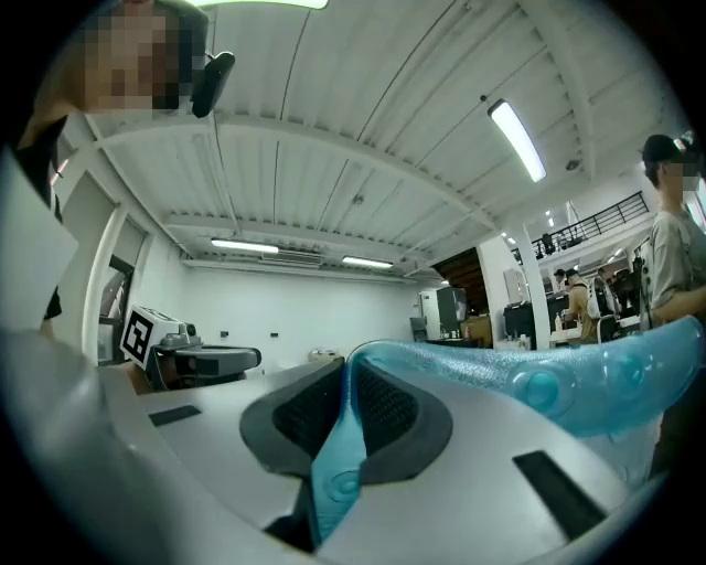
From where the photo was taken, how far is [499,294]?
109.59 inches

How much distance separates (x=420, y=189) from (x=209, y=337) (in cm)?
469.7

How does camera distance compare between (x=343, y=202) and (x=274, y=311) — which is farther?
(x=274, y=311)

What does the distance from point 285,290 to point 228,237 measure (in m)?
1.70

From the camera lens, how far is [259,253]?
3.29 meters

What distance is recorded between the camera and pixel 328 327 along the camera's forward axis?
154.76 inches

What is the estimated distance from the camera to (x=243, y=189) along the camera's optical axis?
1707mm

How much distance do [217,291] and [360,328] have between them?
139.37 inches

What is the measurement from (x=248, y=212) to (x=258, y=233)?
36.0 cm

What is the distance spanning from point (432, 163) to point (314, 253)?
2761 mm

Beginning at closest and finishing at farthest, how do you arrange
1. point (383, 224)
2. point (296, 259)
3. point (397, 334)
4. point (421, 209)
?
point (421, 209), point (383, 224), point (296, 259), point (397, 334)

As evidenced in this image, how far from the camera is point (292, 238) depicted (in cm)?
261.3

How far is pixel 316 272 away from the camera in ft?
12.40

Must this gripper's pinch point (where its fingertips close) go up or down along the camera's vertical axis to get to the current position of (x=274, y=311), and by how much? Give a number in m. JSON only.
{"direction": "down", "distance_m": 0.705}

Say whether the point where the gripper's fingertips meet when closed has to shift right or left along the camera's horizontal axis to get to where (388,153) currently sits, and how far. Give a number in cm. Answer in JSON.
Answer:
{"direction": "right", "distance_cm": 35.4}

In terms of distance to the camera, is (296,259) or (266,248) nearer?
(266,248)

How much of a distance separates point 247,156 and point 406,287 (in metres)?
5.09

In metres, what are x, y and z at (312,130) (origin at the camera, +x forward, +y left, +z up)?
(1.119, 0.360, 1.264)

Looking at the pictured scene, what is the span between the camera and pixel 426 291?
5.30 meters

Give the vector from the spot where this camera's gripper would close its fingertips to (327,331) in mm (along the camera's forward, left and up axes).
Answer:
(3782, 667, -1239)

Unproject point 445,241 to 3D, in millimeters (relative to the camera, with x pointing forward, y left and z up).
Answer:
(3261, -1936, 801)

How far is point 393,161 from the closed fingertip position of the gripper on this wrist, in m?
1.85

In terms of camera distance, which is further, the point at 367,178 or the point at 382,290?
the point at 382,290

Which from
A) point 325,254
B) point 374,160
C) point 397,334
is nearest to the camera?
point 374,160

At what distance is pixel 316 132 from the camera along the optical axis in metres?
1.13

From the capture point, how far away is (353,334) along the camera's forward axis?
4136 millimetres

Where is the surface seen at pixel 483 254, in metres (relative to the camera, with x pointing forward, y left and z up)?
(2.898, -2.651, 0.496)
